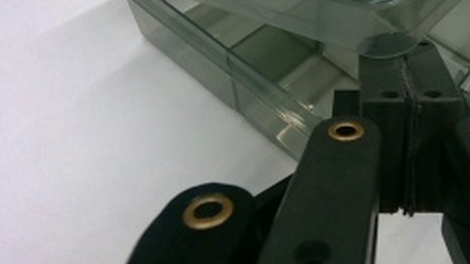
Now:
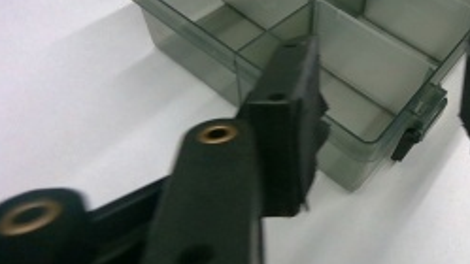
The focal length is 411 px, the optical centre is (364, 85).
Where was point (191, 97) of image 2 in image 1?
[185, 96]
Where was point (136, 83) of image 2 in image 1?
[122, 81]
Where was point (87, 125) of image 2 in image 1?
[65, 129]
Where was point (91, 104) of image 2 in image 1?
[70, 105]
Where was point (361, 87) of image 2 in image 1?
hidden
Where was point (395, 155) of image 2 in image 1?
hidden
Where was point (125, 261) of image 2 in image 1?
on the gripper
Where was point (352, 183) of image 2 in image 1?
hidden
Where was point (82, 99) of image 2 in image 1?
[60, 98]
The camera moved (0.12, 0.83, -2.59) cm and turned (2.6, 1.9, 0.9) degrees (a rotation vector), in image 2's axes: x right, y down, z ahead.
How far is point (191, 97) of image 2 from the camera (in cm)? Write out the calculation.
Match in image 1: (185, 96)
Lens distortion: small
With the camera's turn undone = (185, 96) rotated by (-2.6, -1.9, -0.9) degrees = (168, 118)
Disparity in x = 168 - 191 = -23 px
Pixels from centre = 168 - 364 = -196 px
Depth = (focal length · move right - pixels from centre · move ahead) / disparity = (411 · 0.12 - (-196) · (-2.59)) / (-23) = (49.32 - 507.64) / (-23) = -458.32 / (-23) = 19.9 cm
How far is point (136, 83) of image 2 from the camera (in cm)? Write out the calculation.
Match in image 1: (122, 81)
Lens distortion: small
With the camera's turn undone = (122, 81) rotated by (-2.6, -1.9, -0.9) degrees = (103, 104)
Disparity in x = 103 - 136 = -33 px
Pixels from centre = 103 - 364 = -261 px
Depth = (focal length · move right - pixels from centre · move ahead) / disparity = (411 · 0.12 - (-261) · (-2.59)) / (-33) = (49.32 - 675.99) / (-33) = -626.67 / (-33) = 19.0 cm
